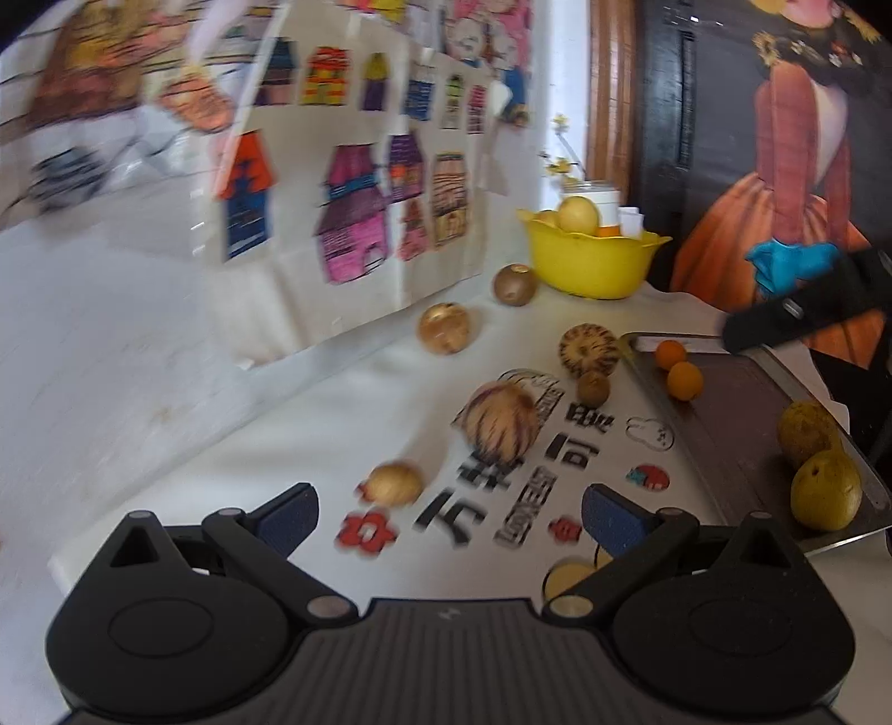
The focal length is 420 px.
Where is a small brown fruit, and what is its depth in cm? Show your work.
Pixel: (444, 325)
Edges: (417, 328), (469, 328)
Size in pixels = 469 − 417 = 52 px
True size ≈ 4.6 cm
Distance = focal length × true size / size in pixels = 420 × 4.6 / 52 = 37.2 cm
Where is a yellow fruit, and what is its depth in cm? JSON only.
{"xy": [577, 212], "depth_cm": 44.2}
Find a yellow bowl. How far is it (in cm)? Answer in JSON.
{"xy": [599, 267], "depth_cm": 48.4}
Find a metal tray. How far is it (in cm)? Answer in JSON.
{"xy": [726, 431], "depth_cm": 28.6}
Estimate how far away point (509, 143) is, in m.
0.489
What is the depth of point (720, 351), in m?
0.404
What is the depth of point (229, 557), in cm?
7.2
